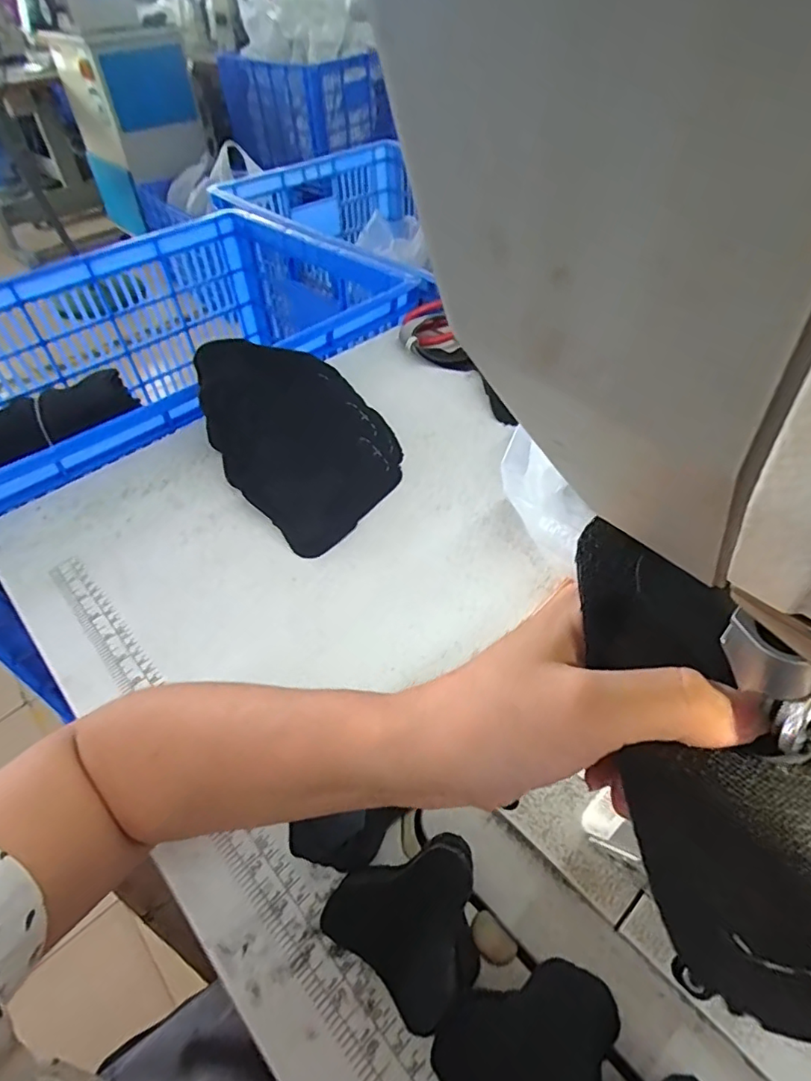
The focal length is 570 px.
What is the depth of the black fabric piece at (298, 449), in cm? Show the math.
Endpoints: (203, 344), (365, 515)
True size ≈ 22.4 cm
Apparent size = √((365 - 203)² + (515 - 344)²) = 236 px
Distance = focal length · true size / apparent size = 570 · 22.4 / 236 = 54.1 cm
